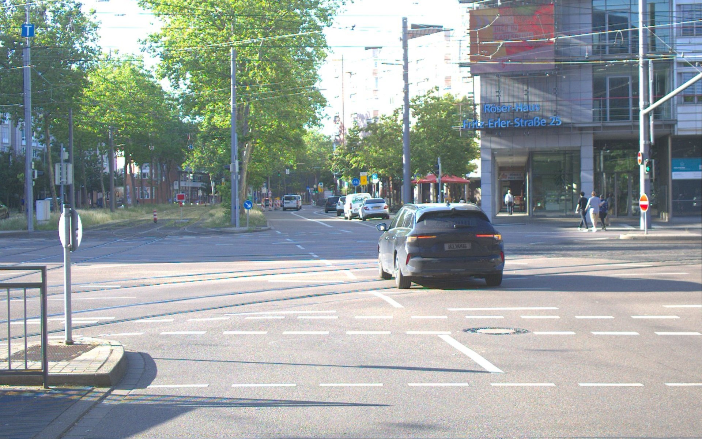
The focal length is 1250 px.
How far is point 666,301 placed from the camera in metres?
18.2

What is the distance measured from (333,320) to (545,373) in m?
5.13

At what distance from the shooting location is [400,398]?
31.7 ft

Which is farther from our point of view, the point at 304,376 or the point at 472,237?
the point at 472,237

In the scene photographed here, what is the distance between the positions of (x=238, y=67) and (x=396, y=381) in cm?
5862

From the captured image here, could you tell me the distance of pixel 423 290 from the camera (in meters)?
20.5

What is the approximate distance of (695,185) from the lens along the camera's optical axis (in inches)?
2455

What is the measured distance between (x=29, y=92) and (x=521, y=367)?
61.9 metres

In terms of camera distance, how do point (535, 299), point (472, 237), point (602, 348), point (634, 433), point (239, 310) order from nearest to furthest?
point (634, 433) < point (602, 348) < point (239, 310) < point (535, 299) < point (472, 237)

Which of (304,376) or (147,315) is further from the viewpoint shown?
(147,315)

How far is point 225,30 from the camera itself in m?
70.4

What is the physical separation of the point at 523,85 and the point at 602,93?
407cm

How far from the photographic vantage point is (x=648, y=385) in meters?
10.4

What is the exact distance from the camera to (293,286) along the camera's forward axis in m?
21.8

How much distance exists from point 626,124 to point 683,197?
4.61 m

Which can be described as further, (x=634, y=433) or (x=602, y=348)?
(x=602, y=348)

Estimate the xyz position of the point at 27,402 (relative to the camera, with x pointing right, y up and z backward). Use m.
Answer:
(-2.39, -1.39, -9.33)

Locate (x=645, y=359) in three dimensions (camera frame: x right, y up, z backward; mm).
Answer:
(2862, -1382, -12064)

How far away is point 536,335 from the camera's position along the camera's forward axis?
14.2 metres

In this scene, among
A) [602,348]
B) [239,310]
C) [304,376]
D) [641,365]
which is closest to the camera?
[304,376]

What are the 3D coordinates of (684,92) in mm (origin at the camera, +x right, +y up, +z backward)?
(16539, 6018, -61624)

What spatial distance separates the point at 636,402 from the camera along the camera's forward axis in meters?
9.49

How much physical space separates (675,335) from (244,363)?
5207 millimetres
